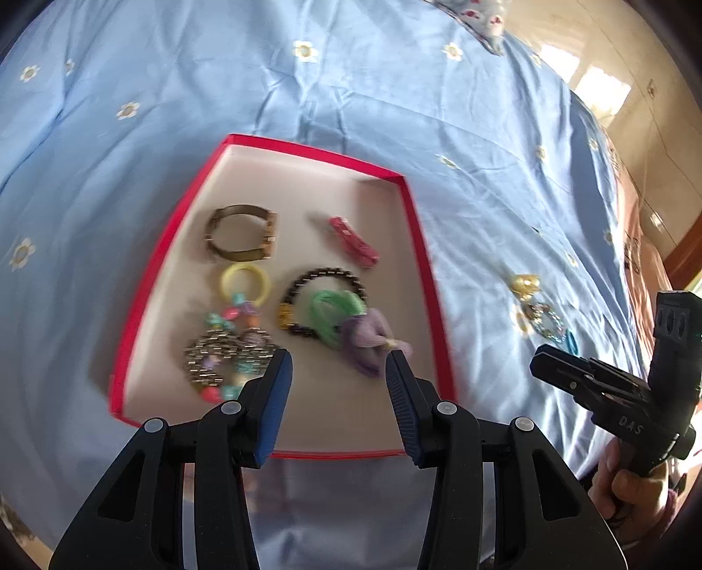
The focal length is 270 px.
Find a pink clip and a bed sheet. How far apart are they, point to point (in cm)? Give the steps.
Pink clip: at (356, 248), depth ≈ 23.2 cm
Bed sheet: at (391, 60), depth ≈ 37.6 cm
Offset in the image plane ≈ 41.5 cm
Depth offset = 37.6 - 23.2 = 14.4 cm
Total distance = √(offset in the image plane² + depth offset²) = √(41.5² + 14.4²) = 43.9 cm
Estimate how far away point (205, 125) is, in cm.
32.3
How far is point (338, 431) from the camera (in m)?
0.153
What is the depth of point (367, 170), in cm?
29.5
